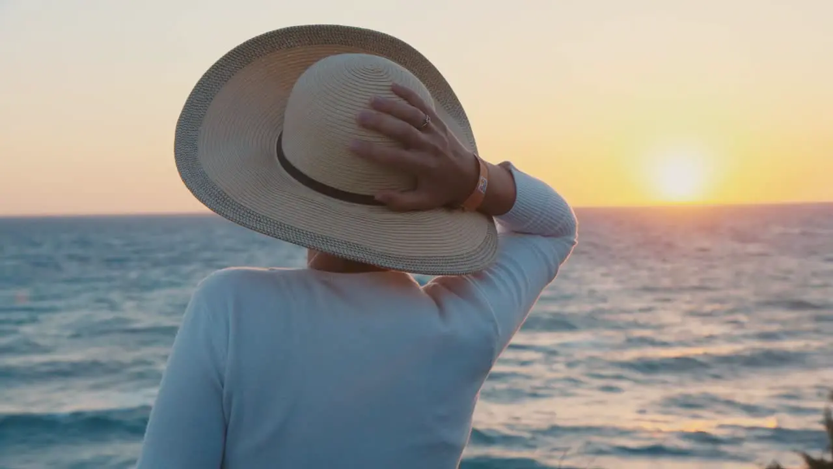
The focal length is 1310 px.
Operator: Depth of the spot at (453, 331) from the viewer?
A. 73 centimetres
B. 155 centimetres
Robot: B. 155 centimetres
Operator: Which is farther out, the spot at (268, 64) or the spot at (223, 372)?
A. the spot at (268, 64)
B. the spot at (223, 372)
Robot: A. the spot at (268, 64)
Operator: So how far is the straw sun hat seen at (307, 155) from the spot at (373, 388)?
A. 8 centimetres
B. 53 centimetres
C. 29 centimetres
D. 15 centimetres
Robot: C. 29 centimetres
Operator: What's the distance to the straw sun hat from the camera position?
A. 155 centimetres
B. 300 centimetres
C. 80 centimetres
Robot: A. 155 centimetres
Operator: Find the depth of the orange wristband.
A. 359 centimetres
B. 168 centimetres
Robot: B. 168 centimetres
